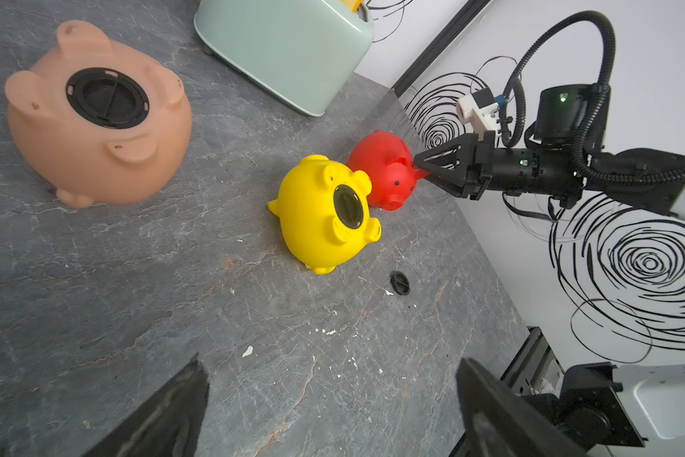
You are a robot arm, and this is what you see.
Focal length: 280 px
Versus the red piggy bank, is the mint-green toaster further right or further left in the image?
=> left
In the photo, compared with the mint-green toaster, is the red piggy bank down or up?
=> down
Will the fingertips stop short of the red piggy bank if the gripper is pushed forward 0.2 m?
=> yes
